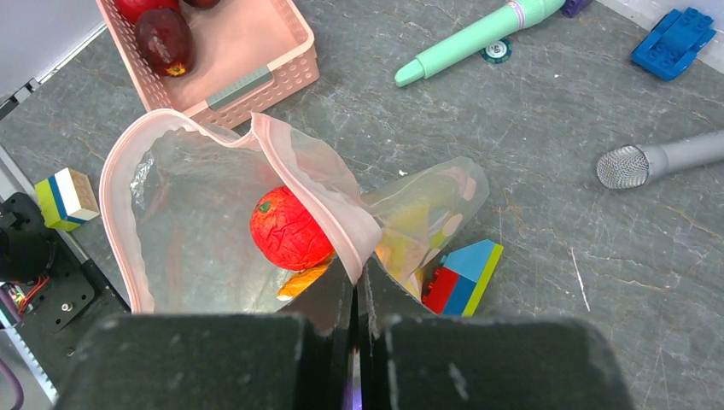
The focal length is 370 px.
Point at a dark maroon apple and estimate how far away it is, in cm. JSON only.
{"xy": [161, 30], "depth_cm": 46.2}
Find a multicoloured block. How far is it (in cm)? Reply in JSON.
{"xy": [64, 191], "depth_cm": 46.3}
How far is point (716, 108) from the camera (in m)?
0.432
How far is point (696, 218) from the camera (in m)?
0.405
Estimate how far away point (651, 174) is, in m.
0.380
